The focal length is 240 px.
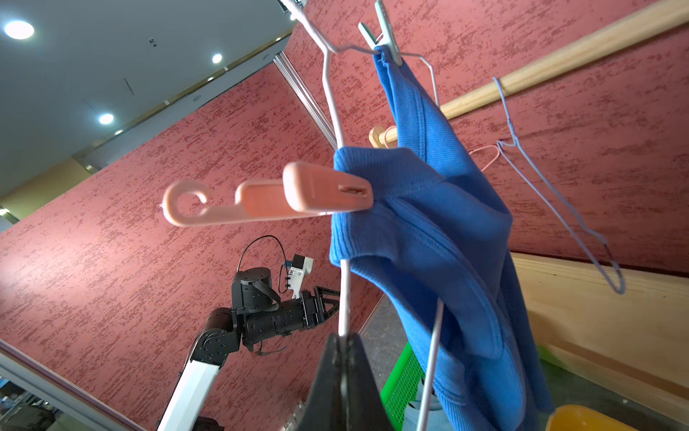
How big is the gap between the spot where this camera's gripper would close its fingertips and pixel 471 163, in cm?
13.6

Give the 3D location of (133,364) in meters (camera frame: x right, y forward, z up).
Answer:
(-0.569, 0.663, -0.394)

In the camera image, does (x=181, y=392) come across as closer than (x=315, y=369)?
Yes

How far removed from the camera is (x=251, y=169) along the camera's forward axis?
834 millimetres

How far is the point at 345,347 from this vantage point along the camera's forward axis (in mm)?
85

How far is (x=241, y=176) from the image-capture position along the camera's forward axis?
81.7 cm

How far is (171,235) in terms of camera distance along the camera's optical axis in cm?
71.3

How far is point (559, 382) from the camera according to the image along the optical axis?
50.8 centimetres

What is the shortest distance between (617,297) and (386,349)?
608mm

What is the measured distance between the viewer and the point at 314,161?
95.5cm

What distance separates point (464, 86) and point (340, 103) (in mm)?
416

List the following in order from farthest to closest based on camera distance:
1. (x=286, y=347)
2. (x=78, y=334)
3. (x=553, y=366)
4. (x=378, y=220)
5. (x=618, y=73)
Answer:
(x=286, y=347) > (x=78, y=334) > (x=553, y=366) > (x=618, y=73) > (x=378, y=220)

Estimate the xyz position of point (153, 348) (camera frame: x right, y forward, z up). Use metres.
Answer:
(-0.532, 0.685, -0.365)

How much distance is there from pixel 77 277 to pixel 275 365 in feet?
2.009

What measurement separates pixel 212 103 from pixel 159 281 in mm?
530

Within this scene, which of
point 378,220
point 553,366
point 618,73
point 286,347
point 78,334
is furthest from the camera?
point 286,347

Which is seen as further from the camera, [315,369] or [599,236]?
[315,369]

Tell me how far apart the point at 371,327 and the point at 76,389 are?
85.3cm

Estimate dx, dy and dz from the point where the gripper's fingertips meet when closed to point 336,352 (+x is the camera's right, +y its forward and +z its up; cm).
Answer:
(-0.2, -1.3, 0.6)

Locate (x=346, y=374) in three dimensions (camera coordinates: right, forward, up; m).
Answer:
(0.002, 0.076, -0.048)

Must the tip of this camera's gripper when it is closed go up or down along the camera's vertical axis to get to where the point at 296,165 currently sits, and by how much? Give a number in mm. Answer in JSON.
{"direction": "up", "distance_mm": 65}

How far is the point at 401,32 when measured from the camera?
554mm

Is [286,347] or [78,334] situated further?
[286,347]

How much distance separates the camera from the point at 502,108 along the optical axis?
0.520 meters

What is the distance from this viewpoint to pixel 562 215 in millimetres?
588

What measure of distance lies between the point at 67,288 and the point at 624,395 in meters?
1.220

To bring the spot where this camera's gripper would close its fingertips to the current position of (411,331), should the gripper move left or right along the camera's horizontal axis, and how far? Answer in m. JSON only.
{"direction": "right", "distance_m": 0.039}
